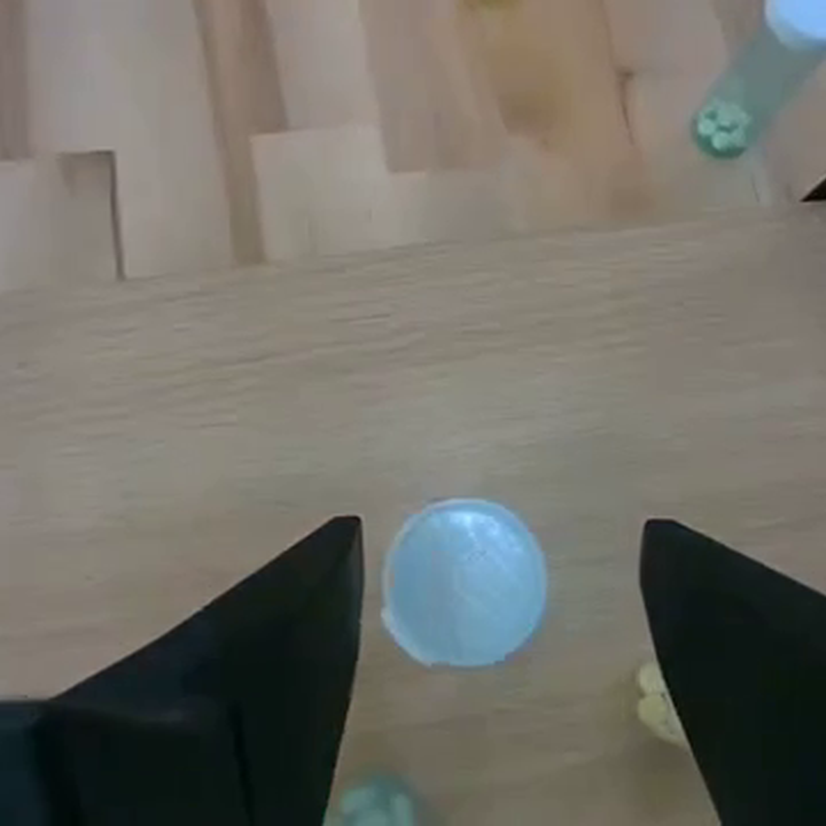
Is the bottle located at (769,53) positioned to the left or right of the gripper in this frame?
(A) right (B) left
A

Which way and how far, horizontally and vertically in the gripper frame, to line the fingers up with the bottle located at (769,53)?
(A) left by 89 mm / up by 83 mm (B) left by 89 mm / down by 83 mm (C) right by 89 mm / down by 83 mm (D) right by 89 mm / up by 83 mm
D

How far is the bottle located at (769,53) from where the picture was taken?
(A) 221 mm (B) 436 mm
A

